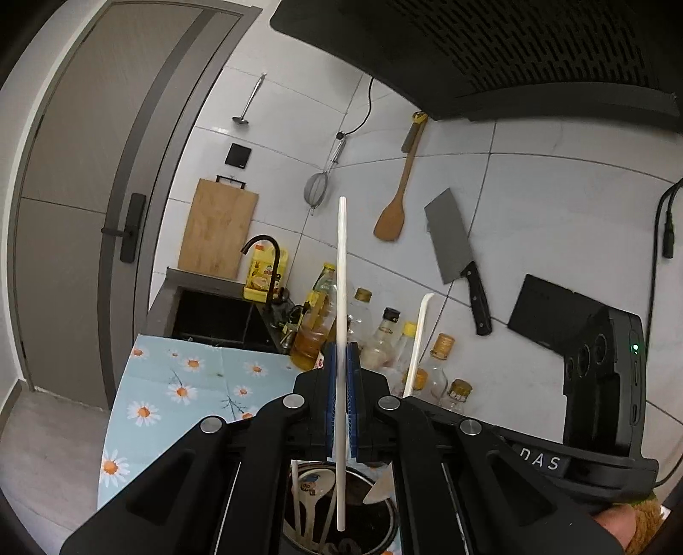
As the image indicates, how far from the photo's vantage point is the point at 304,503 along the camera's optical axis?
17.8cm

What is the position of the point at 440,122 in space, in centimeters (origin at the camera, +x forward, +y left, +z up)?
(53.4, -24.3, 40.6)

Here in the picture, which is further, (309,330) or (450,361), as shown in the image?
(309,330)

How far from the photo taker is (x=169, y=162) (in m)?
0.777

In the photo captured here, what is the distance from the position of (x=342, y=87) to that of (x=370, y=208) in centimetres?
74.2

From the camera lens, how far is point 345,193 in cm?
86.9

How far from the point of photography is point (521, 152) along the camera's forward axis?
35.2cm

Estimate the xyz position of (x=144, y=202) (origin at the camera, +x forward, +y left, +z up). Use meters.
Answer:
(0.779, 0.782, 0.328)

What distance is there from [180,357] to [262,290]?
55.8 cm

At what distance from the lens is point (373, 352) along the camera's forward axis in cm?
50.9

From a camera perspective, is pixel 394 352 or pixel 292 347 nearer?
pixel 394 352

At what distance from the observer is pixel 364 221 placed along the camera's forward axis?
741 millimetres

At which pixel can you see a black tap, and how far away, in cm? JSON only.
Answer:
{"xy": [276, 262], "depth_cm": 95.5}

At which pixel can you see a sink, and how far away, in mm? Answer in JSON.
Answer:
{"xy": [214, 316], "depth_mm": 948}

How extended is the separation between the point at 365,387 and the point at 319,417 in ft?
0.069

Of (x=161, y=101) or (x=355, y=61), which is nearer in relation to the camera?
(x=355, y=61)

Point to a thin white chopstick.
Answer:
[342, 265]

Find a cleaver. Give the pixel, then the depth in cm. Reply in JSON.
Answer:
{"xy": [453, 243], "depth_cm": 45.5}

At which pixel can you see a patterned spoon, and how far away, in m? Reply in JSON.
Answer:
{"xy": [312, 491], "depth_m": 0.188}

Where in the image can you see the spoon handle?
(421,337)

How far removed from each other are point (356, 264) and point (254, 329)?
496mm

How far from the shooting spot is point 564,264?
282 millimetres

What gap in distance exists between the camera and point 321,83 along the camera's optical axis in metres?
0.923
